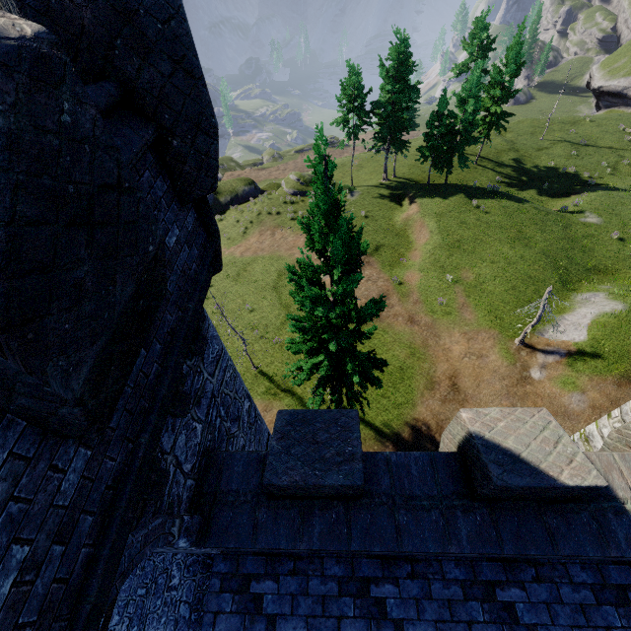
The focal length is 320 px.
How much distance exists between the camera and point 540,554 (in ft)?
14.0

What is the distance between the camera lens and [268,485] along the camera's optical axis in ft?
13.9

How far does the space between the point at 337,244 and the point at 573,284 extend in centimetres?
2355

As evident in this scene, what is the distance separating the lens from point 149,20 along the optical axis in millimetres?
2703

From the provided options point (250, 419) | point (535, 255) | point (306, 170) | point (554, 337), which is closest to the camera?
point (250, 419)

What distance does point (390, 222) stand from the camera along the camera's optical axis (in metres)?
32.3

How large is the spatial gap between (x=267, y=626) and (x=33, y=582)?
16.6 feet

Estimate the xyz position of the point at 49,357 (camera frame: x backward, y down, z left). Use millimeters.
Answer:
(-1426, 189, 1201)

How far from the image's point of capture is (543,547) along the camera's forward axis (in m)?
4.32

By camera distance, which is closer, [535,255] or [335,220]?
[335,220]

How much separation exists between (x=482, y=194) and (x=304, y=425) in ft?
111

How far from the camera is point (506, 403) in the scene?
17250mm

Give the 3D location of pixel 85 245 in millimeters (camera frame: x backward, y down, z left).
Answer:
(-1647, -368, 1202)

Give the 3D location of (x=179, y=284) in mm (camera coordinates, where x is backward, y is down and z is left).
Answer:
(-3689, -363, 1585)

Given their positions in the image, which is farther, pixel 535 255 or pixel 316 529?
pixel 535 255

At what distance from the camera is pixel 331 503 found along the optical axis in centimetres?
484

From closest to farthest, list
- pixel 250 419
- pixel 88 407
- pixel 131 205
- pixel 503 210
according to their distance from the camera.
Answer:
pixel 88 407 < pixel 131 205 < pixel 250 419 < pixel 503 210

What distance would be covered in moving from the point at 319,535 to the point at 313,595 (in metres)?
1.85

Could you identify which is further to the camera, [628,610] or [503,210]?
[503,210]

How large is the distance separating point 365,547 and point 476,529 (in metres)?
1.61

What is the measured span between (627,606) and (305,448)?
5917mm

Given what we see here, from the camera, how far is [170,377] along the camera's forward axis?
3303 millimetres

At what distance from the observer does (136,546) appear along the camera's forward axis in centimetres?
340
